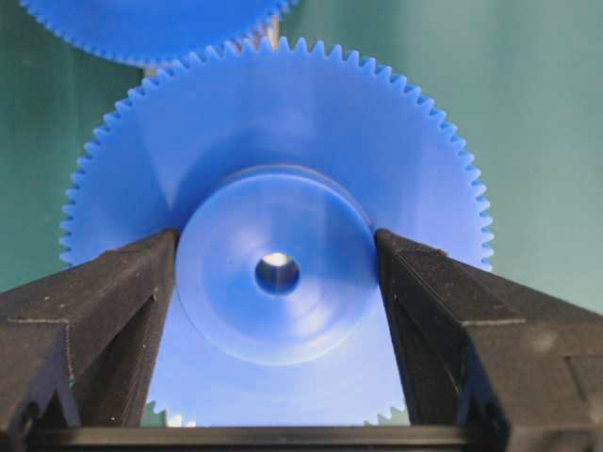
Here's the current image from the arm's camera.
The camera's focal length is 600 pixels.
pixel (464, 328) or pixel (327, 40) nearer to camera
Pixel (464, 328)
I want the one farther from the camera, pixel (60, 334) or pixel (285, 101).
Pixel (285, 101)
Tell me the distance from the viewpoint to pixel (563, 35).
285 mm
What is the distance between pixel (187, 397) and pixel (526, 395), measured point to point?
118 mm
